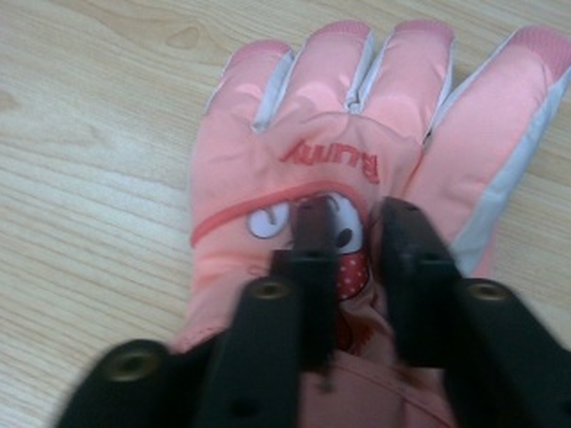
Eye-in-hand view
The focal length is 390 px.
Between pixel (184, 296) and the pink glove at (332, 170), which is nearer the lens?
The pink glove at (332, 170)
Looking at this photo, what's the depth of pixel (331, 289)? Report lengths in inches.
2.9 inches
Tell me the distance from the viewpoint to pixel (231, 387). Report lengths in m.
0.051 metres
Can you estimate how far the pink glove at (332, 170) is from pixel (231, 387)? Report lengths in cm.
6.2 centimetres
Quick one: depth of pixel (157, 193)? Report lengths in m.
0.140 metres
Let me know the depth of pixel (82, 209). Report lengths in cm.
13.6 centimetres
